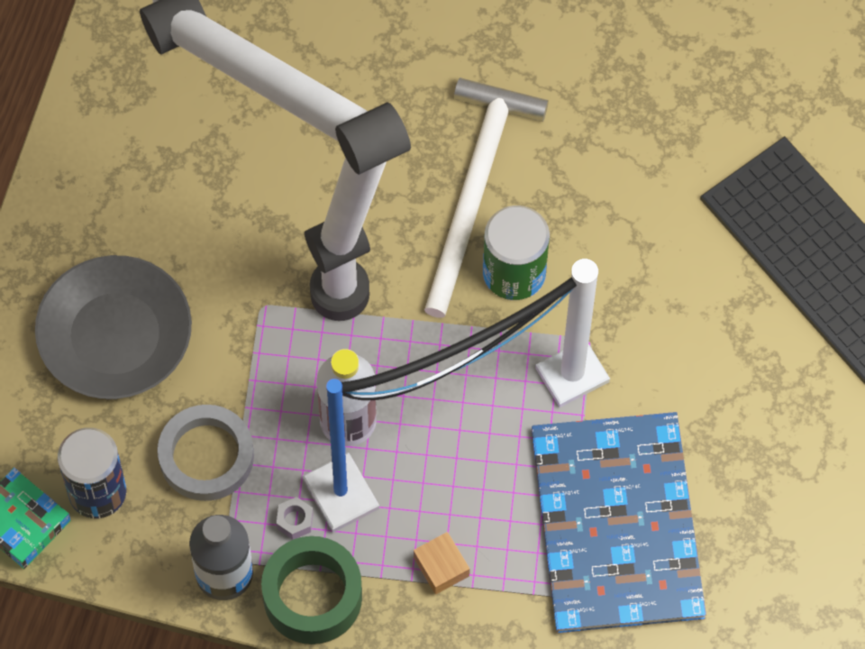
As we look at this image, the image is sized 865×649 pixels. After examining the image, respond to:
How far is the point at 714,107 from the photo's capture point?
12.261 feet

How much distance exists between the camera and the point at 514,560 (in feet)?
11.500

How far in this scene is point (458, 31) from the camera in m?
3.777

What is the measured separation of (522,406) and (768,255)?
0.344 m

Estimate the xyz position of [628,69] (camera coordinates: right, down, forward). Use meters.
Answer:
(0.236, -0.307, 3.757)

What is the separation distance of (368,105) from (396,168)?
9.0 cm

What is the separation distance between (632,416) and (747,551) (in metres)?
0.202

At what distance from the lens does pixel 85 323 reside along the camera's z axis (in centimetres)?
361.7

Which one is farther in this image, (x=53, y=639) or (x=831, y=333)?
(x=53, y=639)

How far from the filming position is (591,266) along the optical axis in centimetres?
332.9

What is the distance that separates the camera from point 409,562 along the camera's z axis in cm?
350.4

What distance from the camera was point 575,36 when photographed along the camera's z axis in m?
3.775

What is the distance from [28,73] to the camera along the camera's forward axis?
4.734m

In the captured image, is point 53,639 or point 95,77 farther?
point 53,639

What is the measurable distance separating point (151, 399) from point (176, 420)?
0.055m

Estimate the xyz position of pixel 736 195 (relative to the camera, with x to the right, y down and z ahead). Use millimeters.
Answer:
(358, -152, 3675)

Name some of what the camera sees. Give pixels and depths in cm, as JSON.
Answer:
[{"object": "book", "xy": [617, 523], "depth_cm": 350.7}, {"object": "plate", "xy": [113, 326], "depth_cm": 361.5}]

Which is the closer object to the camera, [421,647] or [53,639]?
[421,647]
